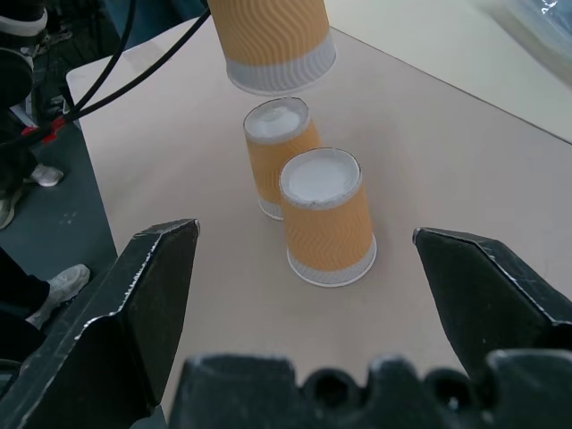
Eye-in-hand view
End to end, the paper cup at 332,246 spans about 10.2 cm.
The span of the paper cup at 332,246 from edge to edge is 5.7 cm.
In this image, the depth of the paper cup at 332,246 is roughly 23.3 cm.
